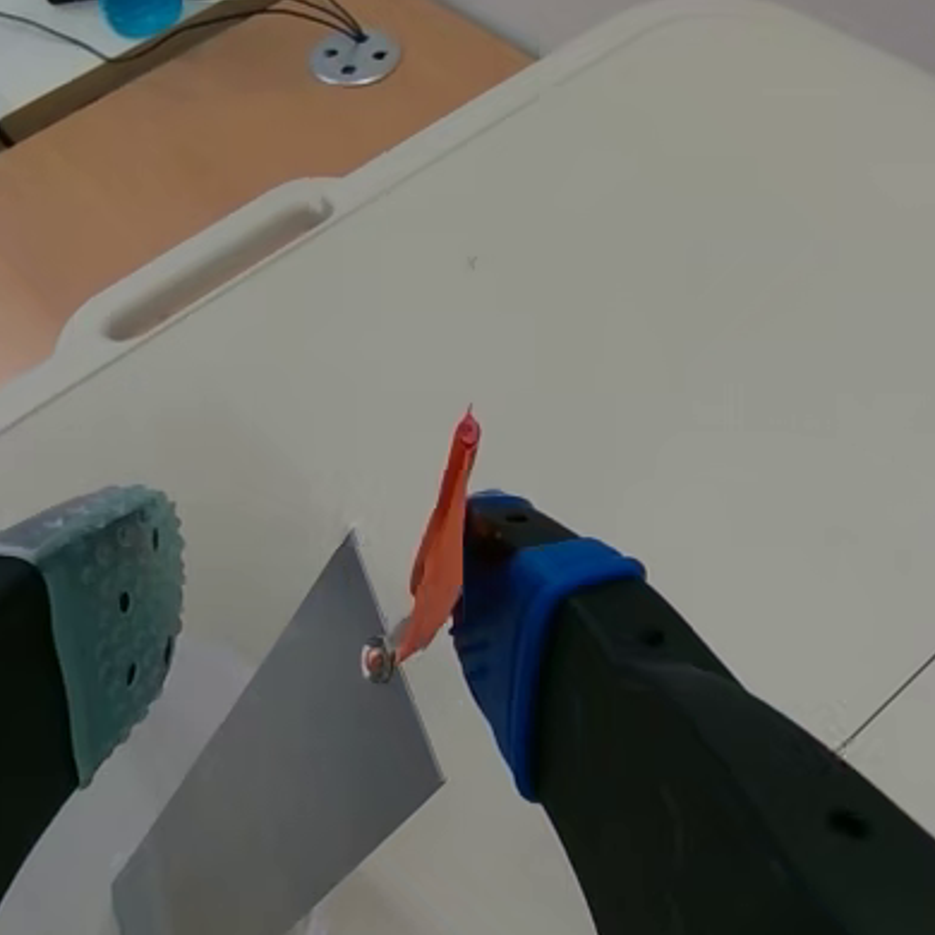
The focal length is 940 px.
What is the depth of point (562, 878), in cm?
23.8
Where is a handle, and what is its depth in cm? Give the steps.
Position in the image: (293, 209)
Edge pixels: (59, 353), (337, 184)
Span in the image = √((337 - 59)² + (353 - 184)²) = 325 px
Real span ≈ 12.8 cm
Depth = focal length × real span / span in the image = 940 × 12.8 / 325 = 37.0 cm
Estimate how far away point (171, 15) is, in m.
0.808
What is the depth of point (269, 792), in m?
0.169
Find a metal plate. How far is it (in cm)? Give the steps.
Position in the image: (341, 58)
Edge pixels: (313, 64), (400, 53)
Span in the image = √((400 - 313)² + (64 - 53)²) = 88 px
Real span ≈ 7.3 cm
Depth = focal length × real span / span in the image = 940 × 7.3 / 88 = 78.0 cm
